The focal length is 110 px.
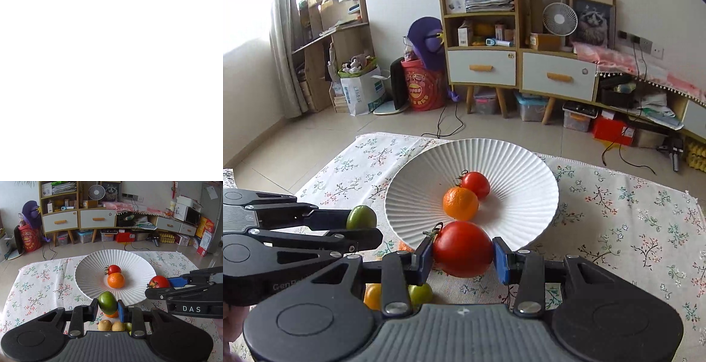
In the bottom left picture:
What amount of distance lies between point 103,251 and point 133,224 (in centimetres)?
98.1

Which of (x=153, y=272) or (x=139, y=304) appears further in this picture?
(x=153, y=272)

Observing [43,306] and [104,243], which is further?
[104,243]

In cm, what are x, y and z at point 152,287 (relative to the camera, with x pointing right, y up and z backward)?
(6.6, -2.6, -16.6)

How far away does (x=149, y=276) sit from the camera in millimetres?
276

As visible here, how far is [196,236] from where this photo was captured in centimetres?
146.5

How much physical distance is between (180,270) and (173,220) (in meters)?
1.218

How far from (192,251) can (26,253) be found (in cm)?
240.6

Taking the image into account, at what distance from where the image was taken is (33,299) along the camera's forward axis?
0.230 metres

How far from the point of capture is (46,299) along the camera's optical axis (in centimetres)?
23.6

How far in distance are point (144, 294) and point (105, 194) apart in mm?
1282

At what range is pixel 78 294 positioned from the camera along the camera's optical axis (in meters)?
0.262

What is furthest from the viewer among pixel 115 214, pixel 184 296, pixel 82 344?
pixel 115 214

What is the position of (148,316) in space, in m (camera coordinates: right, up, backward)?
(0.035, -0.041, -0.091)

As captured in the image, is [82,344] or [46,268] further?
[46,268]

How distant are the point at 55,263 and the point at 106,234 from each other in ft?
3.080

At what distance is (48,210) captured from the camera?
822 mm

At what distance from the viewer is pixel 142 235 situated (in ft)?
4.278

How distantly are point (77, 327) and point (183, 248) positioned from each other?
6.036 ft

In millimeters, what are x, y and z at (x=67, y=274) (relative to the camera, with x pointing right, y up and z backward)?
(-135, -9, -313)

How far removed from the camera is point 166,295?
4.94 inches

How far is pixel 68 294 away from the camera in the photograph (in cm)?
25.7

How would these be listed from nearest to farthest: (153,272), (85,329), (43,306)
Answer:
1. (85,329)
2. (43,306)
3. (153,272)
